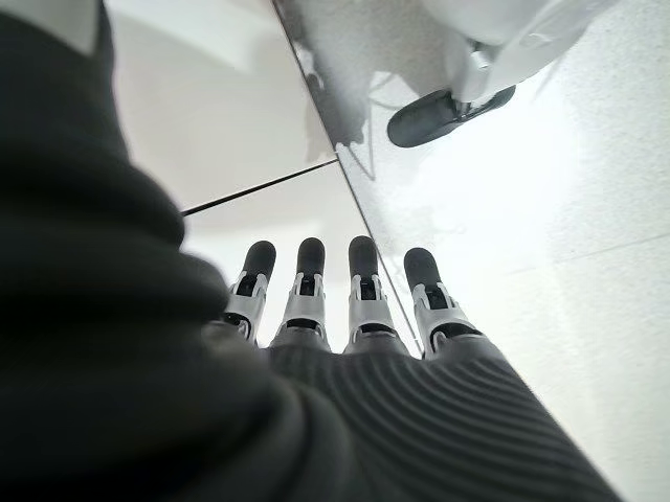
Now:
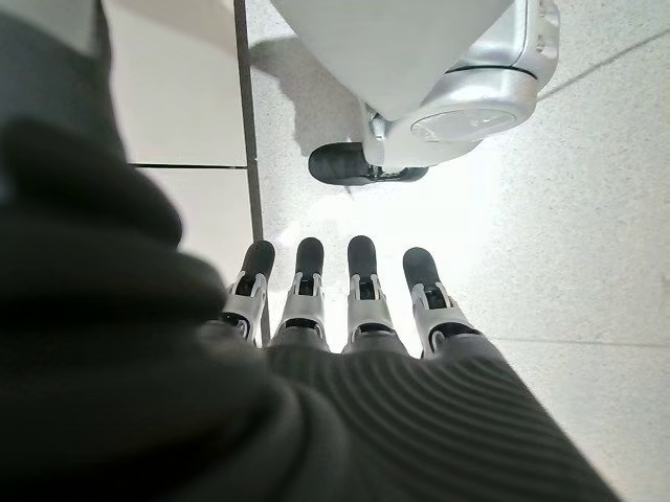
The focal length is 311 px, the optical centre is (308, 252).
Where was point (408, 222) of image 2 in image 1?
[513, 150]
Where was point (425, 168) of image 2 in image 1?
[513, 87]
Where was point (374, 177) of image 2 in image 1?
[461, 118]
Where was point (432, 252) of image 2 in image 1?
[552, 171]
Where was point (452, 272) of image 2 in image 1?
[583, 183]
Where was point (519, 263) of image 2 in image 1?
[658, 146]
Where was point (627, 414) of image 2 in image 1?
out of view
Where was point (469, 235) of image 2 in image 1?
[589, 138]
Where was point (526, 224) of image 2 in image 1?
[650, 103]
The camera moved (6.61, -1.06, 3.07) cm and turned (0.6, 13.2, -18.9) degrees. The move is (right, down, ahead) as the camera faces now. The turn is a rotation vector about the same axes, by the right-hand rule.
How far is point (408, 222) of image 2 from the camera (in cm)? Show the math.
Same point in image 1: (513, 150)
Lens distortion: small
Corrected for the turn = (513, 150) rotated by (-0.6, -13.2, 18.9) degrees = (441, 218)
Parallax in x = 441 − 408 = 33 px
Pixels from centre = 441 − 308 = 133 px
Depth = (focal length × move right − pixels from centre × move ahead) ÷ parallax = (311 × 6.61 − 133 × 3.07) ÷ 33 = (2055.71 − 408.31) ÷ 33 = 1647.4 ÷ 33 = 49.9 cm
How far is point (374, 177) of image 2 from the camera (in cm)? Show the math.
Same point in image 1: (461, 118)
Lens distortion: small
Corrected for the turn = (461, 118) rotated by (-0.6, -13.2, 18.9) degrees = (411, 174)
Parallax in x = 411 − 374 = 37 px
Pixels from centre = 411 − 308 = 103 px
Depth = (focal length × move right − pixels from centre × move ahead) ÷ parallax = (311 × 6.61 − 103 × 3.07) ÷ 37 = (2055.71 − 316.21) ÷ 37 = 1739.5 ÷ 37 = 47.0 cm
